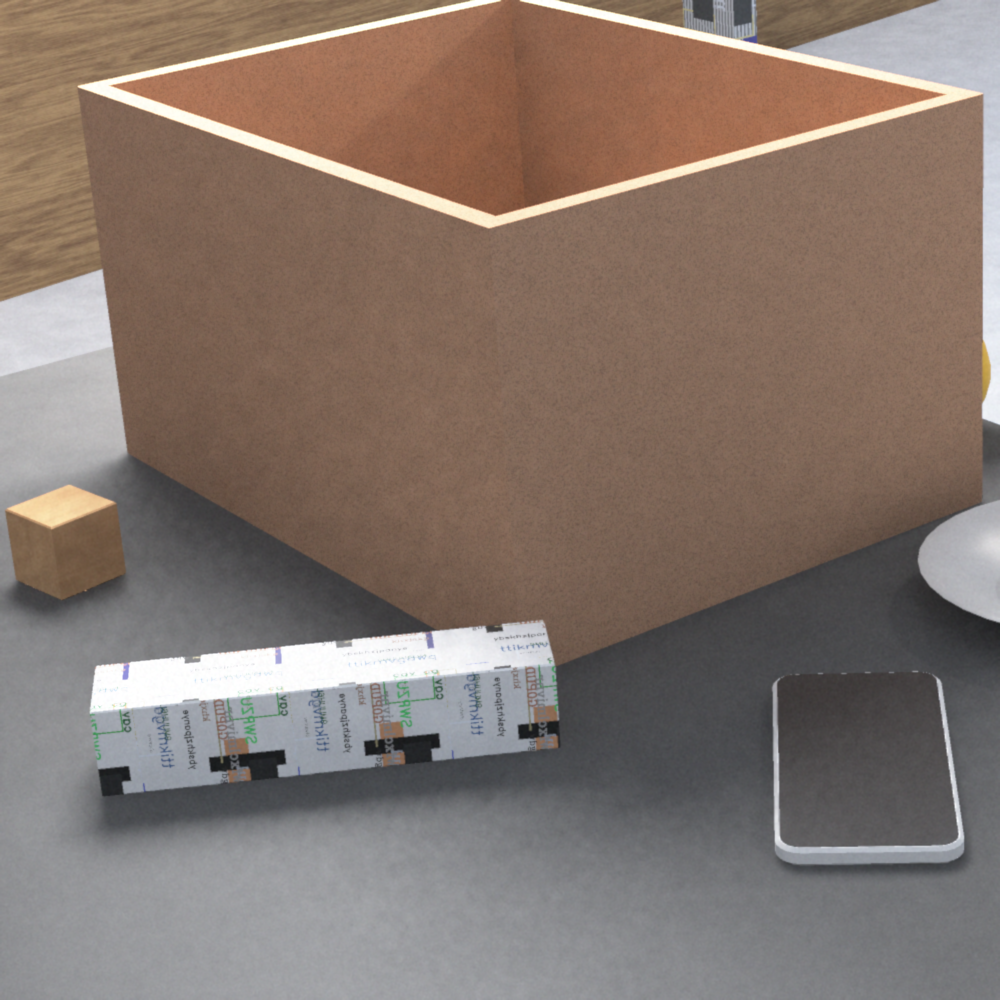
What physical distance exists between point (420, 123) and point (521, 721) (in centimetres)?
53.4

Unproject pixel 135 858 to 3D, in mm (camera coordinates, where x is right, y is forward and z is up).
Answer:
(-153, 1065, -150)

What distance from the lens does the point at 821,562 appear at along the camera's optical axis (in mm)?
1287

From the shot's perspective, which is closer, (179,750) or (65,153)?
(179,750)

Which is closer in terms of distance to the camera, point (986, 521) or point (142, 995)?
point (142, 995)

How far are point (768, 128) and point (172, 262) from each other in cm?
33.2

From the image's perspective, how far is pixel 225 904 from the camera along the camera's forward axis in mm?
1026

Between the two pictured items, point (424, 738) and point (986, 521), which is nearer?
point (424, 738)

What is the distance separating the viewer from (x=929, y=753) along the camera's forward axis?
1.08 metres

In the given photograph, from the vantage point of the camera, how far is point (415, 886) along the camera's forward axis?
1028 mm

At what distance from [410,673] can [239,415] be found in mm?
296

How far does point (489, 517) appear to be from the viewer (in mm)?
1176

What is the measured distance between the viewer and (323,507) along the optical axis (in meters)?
1.31

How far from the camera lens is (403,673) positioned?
111.2cm

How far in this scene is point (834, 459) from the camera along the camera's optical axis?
1.27 metres

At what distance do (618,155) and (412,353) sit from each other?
1.178 feet

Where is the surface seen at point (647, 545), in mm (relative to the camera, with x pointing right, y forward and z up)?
(70, 1214, -22)
